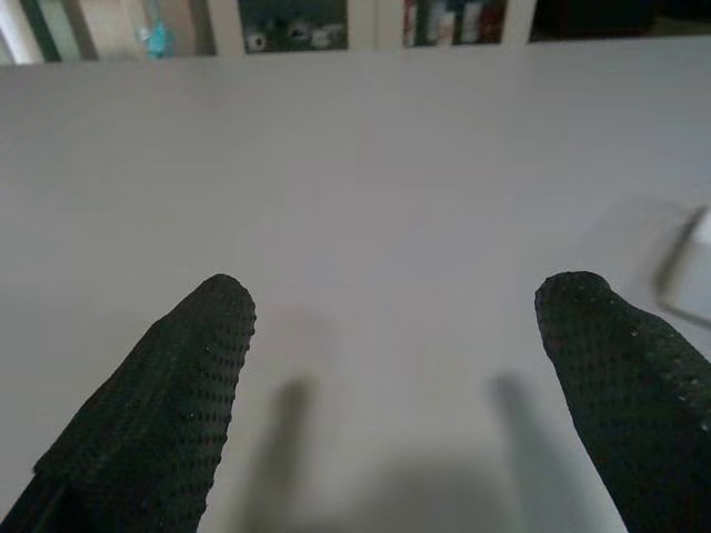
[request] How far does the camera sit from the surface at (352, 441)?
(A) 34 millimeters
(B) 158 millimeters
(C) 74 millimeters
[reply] (B)
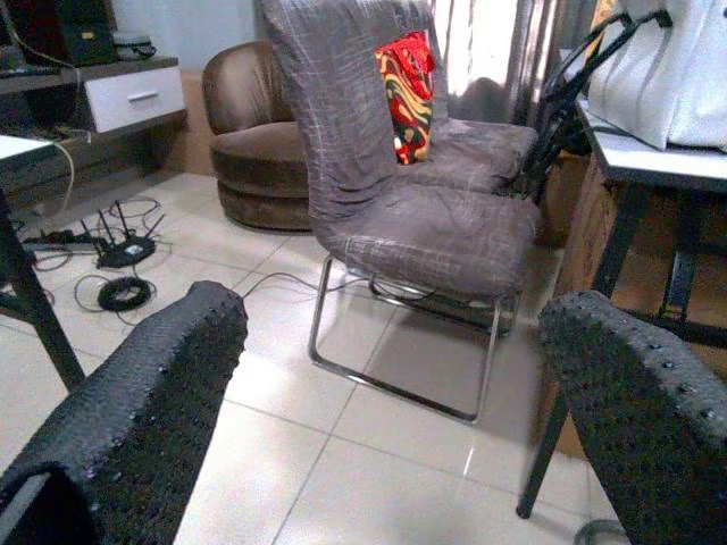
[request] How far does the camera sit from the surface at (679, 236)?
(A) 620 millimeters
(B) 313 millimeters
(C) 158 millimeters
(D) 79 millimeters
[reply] (A)
